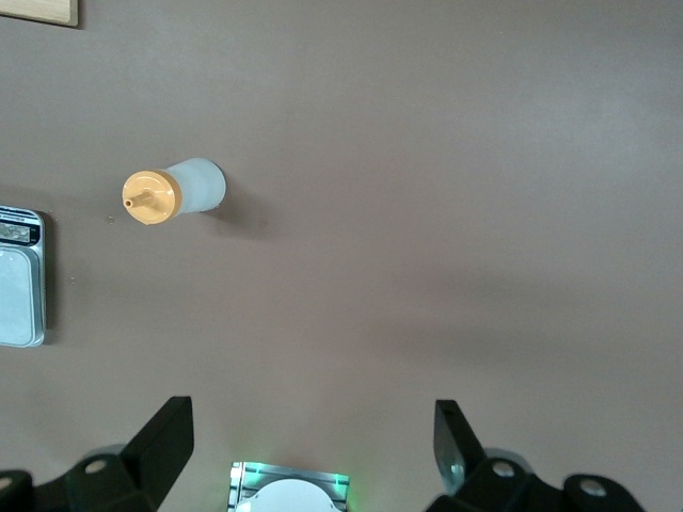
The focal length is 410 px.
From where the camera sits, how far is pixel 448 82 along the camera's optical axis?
0.530 metres

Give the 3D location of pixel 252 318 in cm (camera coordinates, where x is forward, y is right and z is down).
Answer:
(61.4, -13.6, 9.0)

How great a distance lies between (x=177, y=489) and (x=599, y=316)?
735mm

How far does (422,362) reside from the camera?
2.075 ft

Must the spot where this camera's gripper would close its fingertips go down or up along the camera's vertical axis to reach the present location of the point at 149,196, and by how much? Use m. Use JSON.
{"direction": "up", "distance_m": 0.119}

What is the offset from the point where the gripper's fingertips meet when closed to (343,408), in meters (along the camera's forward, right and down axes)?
(0.489, 0.009, 0.178)

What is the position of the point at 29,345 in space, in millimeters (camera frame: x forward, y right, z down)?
(585, -450, 125)

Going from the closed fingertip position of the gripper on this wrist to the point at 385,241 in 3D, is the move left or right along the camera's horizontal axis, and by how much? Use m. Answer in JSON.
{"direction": "right", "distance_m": 0.070}

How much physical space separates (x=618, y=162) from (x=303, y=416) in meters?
0.590

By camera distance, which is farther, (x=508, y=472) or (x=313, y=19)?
(x=313, y=19)

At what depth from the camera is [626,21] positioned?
513mm

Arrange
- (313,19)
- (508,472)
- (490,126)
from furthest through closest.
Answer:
(490,126) → (313,19) → (508,472)

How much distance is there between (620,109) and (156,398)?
790mm

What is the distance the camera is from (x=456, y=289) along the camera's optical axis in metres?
0.602

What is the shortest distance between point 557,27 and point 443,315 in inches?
16.01

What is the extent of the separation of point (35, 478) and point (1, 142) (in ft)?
1.785

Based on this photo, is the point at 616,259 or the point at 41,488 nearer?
the point at 41,488

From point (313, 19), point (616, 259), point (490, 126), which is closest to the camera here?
point (313, 19)

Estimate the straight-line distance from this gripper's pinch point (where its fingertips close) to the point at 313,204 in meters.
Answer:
0.429

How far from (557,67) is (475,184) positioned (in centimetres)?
17.6

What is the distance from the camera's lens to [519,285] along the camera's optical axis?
23.67 inches

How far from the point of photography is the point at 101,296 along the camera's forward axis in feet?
1.982

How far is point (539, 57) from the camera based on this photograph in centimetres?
52.3

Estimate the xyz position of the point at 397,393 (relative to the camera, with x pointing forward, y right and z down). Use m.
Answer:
(0.646, 0.084, 0.212)

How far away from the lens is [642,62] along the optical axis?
525 mm

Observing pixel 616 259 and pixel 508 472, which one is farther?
pixel 616 259

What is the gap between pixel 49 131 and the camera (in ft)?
1.786
